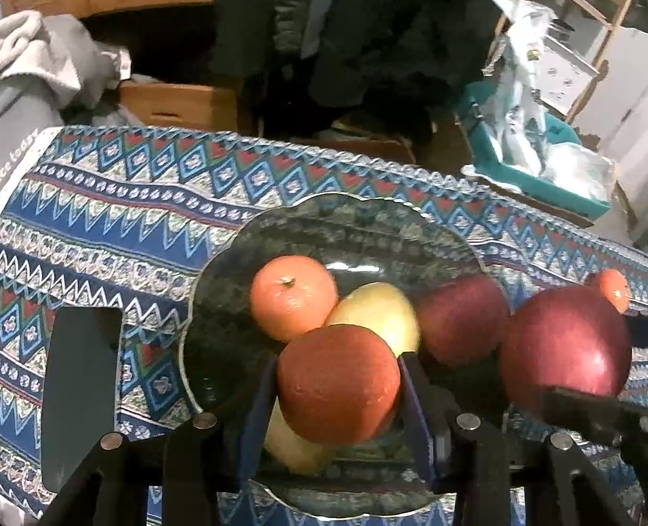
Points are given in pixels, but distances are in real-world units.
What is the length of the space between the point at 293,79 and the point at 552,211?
0.541 m

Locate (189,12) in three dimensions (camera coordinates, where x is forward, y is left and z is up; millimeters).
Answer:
(535, 313, 579)

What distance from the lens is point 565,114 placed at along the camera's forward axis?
0.603m

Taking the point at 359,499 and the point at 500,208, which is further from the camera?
the point at 500,208

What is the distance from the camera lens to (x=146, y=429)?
18.9 centimetres

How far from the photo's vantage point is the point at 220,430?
73 mm

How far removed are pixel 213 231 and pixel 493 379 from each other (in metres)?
0.267

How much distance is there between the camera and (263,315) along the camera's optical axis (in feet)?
0.706

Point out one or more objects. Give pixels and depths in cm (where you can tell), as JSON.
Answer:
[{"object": "teal bin", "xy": [538, 157], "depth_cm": 50.7}, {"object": "dark flat phone-like slab", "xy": [80, 395], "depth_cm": 18.2}, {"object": "red apple", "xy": [461, 318], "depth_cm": 19.5}, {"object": "dark glass plate", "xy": [336, 226]}, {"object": "yellow pear", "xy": [379, 313], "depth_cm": 20.2}, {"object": "tangerine", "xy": [293, 297], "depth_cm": 21.4}]

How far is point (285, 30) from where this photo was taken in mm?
416

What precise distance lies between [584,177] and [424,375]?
680 millimetres

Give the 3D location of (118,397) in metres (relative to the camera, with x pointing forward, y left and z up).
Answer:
(0.193, 0.156, -0.099)

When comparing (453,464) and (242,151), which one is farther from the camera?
(242,151)

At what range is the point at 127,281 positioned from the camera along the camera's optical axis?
0.243 m

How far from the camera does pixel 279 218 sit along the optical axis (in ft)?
0.834

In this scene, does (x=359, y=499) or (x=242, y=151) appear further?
(x=242, y=151)

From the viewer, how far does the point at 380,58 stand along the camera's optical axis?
1.445 ft

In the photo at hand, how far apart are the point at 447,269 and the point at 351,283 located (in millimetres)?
84
